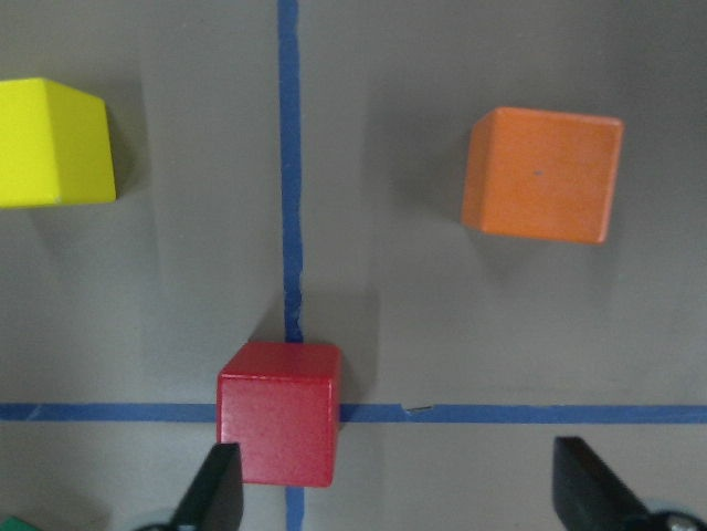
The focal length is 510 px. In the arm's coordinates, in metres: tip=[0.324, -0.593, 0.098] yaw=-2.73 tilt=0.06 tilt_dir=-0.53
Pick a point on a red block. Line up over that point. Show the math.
Red block: pixel (277, 412)
Where the gripper would land: (386, 366)
Offset right in the image ≈ -0.047 m
Offset up in the image ≈ -0.005 m
Image right, in the arm's axes = (cos(yaw), sin(yaw)) = (cos(-2.73), sin(-2.73)) = (-0.916, -0.400)
Image up, in the arm's axes = (-sin(yaw), cos(yaw)) = (0.400, -0.916)
Move = offset right × image right + offset up × image up = -0.047 × (-0.916, -0.400) + (-0.005) × (0.400, -0.916) = (0.041, 0.023) m
Target = tip + move = (0.324, -0.593) + (0.041, 0.023) = (0.365, -0.570) m
Length of the move = √(0.041² + 0.023²) = 0.047 m
Lined up already (within 0.02 m)? 0.047 ≥ 0.02, so no
